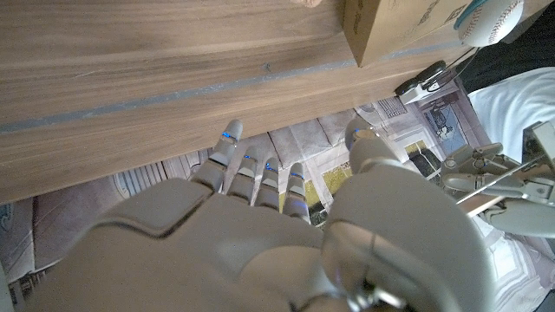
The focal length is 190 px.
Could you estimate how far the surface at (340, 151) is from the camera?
Roughly 0.651 m
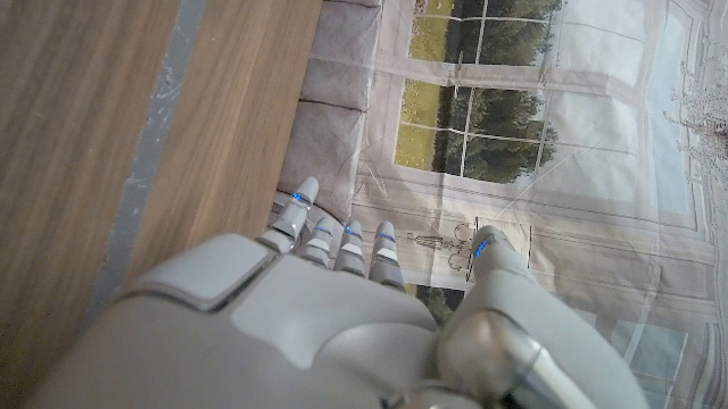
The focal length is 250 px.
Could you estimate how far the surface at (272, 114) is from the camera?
Roughly 0.341 m
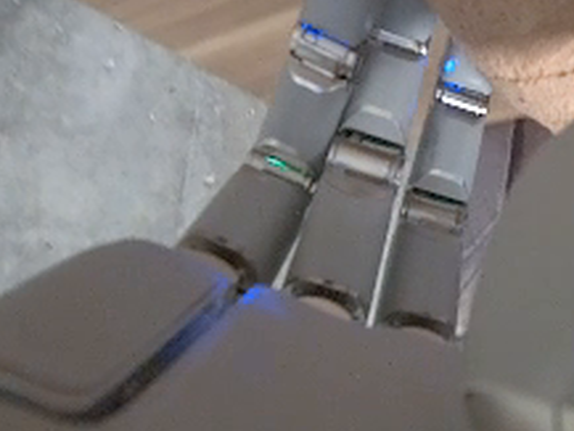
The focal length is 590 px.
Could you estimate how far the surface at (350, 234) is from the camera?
Roughly 0.117 m
